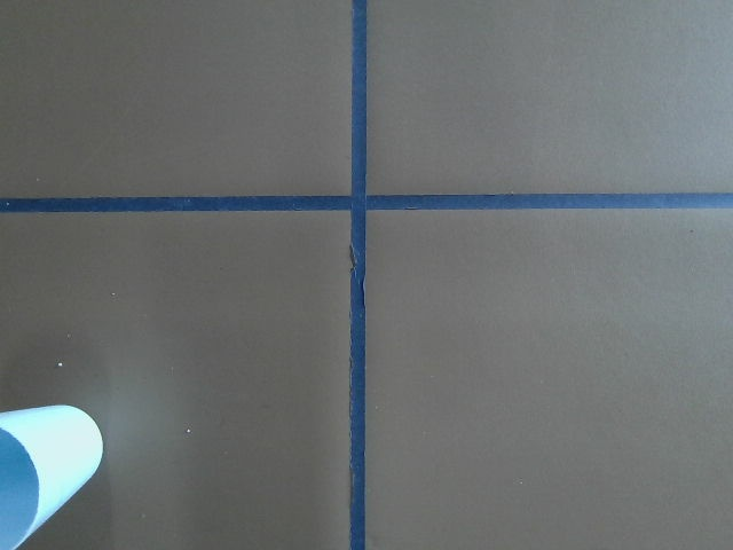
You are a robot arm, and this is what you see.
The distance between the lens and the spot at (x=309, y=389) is 360 mm.
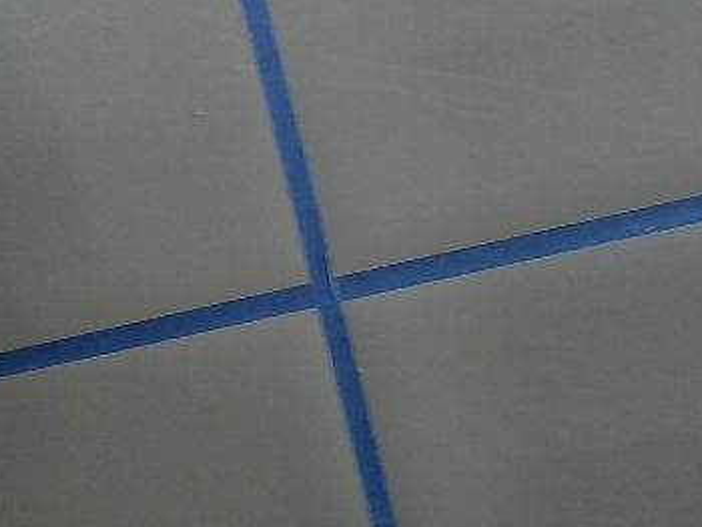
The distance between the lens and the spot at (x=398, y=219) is 360 mm.
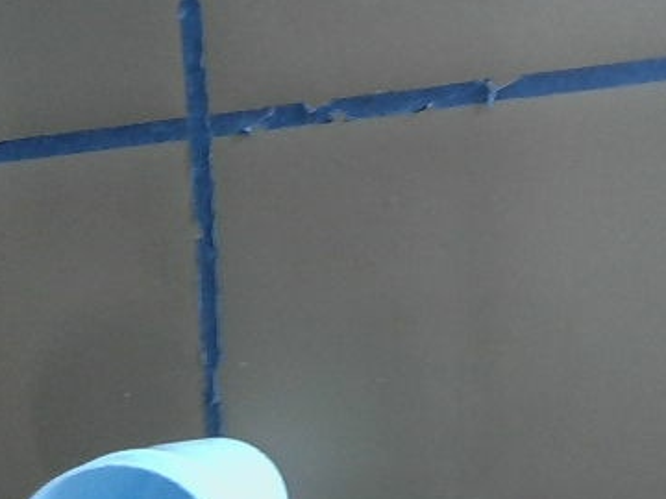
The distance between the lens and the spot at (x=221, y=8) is 372 mm.
